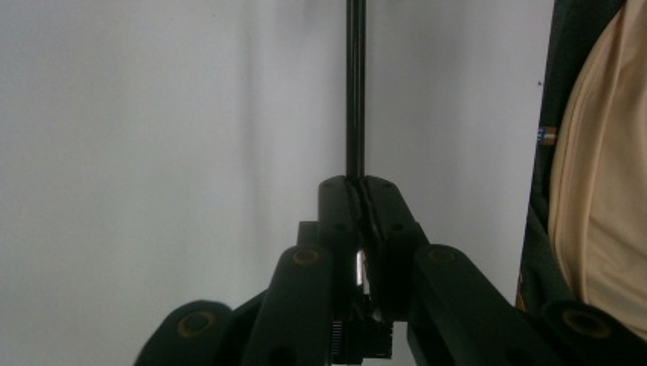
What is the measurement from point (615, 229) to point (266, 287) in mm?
230

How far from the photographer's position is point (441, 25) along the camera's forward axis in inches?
6.55

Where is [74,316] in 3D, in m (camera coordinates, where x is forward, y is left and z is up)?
(0.149, 0.114, -0.061)

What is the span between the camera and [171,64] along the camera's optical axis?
15.2 centimetres

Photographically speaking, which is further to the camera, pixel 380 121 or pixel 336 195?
pixel 380 121

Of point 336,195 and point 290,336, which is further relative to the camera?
point 336,195

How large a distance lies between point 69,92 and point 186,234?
0.082m

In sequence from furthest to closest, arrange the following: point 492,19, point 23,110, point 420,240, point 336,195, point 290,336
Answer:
1. point 492,19
2. point 23,110
3. point 336,195
4. point 420,240
5. point 290,336

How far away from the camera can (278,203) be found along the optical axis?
159mm

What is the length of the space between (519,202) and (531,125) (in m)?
0.040

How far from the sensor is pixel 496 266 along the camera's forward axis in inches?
6.79

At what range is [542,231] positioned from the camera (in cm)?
23.0

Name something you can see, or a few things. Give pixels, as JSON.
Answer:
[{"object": "rod", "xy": [354, 92]}]

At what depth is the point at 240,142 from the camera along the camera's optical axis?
15.7 cm

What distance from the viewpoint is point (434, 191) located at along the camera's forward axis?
16.8 cm

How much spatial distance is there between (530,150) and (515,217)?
0.036 metres

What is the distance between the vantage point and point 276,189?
0.159 m

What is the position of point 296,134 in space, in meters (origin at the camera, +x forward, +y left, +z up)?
(0.160, 0.013, 0.023)
